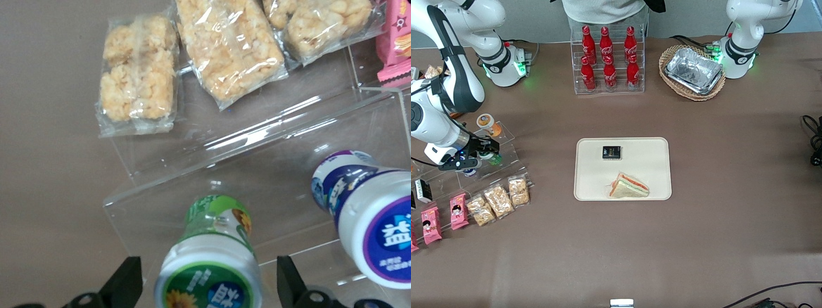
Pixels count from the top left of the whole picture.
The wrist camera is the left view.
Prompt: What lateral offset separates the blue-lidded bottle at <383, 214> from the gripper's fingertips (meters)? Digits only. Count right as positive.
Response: 0.078

